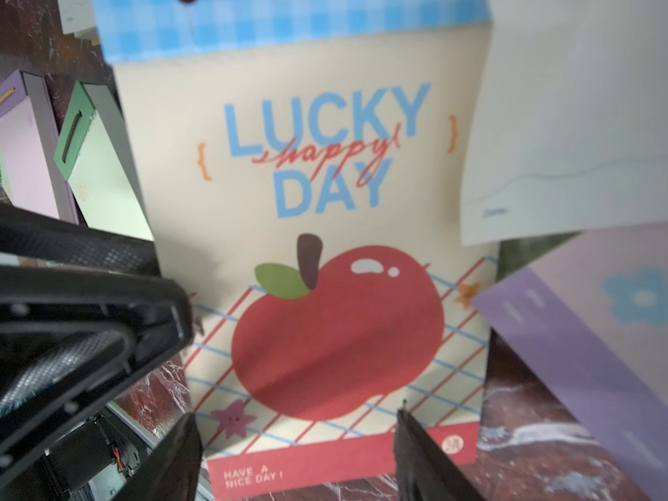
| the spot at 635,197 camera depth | 69 millimeters |
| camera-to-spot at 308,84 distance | 65 millimeters |
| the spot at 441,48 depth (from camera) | 67 millimeters |
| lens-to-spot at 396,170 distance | 75 millimeters |
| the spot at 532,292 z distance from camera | 86 millimeters |
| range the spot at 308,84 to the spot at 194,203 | 36 millimeters |
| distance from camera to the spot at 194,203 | 69 millimeters |
